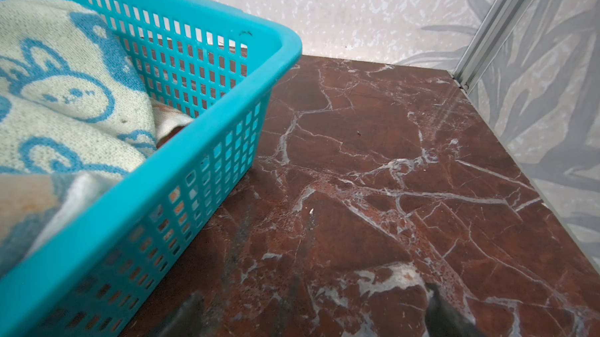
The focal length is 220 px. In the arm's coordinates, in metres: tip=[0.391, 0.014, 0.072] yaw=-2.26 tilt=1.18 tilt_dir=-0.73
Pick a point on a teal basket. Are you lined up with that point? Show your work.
Teal basket: pixel (211, 57)
Where the gripper would land, going straight down: (299, 332)
Offset right in the image ≈ -0.082 m
Offset up in the image ≈ 0.173 m
Image right, in the arm's axes = (cos(yaw), sin(yaw)) = (cos(-2.26), sin(-2.26)) = (-0.636, -0.772)
Image up, in the arm's axes = (-sin(yaw), cos(yaw)) = (0.772, -0.636)
Move = offset right × image right + offset up × image up = -0.082 × (-0.636, -0.772) + 0.173 × (0.772, -0.636) = (0.186, -0.047) m
New position = tip + move = (0.391, 0.014) + (0.186, -0.047) = (0.577, -0.033) m
Distance to move = √(0.186² + (-0.047)²) = 0.192 m
Lined up (within 0.02 m)? 0.192 ≥ 0.02, so no
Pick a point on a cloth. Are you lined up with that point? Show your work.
Cloth: pixel (83, 126)
Where the gripper would land, going straight down: (299, 332)
Offset right in the image ≈ -0.133 m
Offset up in the image ≈ 0.086 m
Image right, in the arm's axes = (cos(yaw), sin(yaw)) = (cos(-2.26), sin(-2.26)) = (-0.636, -0.772)
Image up, in the arm's axes = (-sin(yaw), cos(yaw)) = (0.772, -0.636)
Move = offset right × image right + offset up × image up = -0.133 × (-0.636, -0.772) + 0.086 × (0.772, -0.636) = (0.151, 0.048) m
New position = tip + move = (0.391, 0.014) + (0.151, 0.048) = (0.542, 0.062) m
Distance to move = √(0.151² + 0.048²) = 0.158 m
Lined up (within 0.02 m)? 0.158 ≥ 0.02, so no
